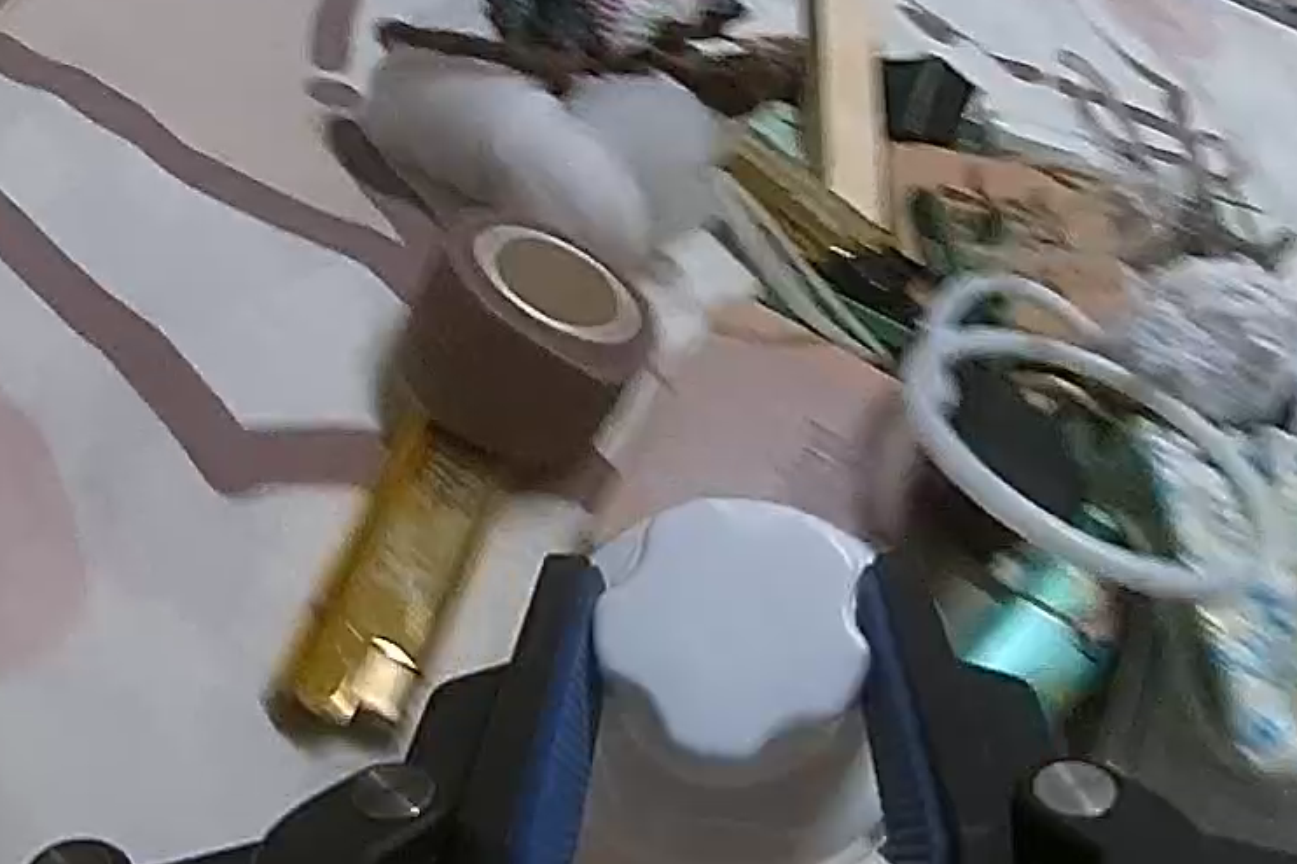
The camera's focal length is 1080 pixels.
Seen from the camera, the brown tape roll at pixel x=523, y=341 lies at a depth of 16.7 centimeters.
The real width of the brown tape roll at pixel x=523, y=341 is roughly 3.7 centimeters.
